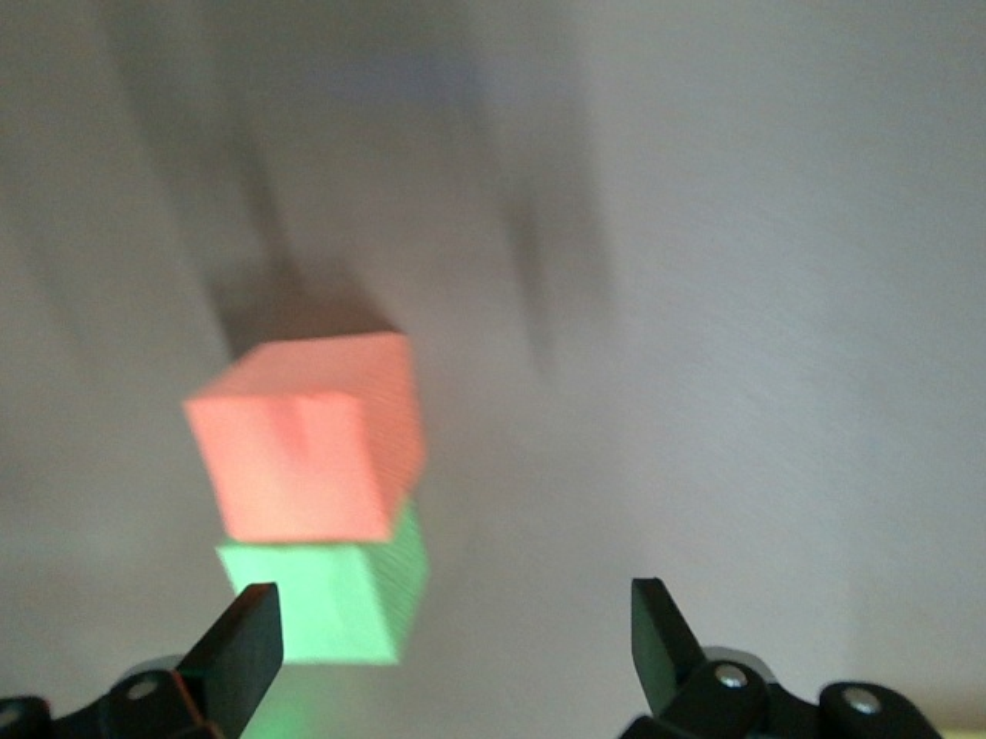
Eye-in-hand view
1. How wide do my fingers need to spread to hold the orange block near column 305, row 430, in millimeters?
Roughly 84 mm.
2. Compute the depth of the orange block near column 305, row 430 in camera coordinates. In millimeters, please.
Roughly 201 mm.
3. If I'm looking through this camera, how far away is the green cube near column 350, row 593, in millimeters?
Roughly 231 mm.
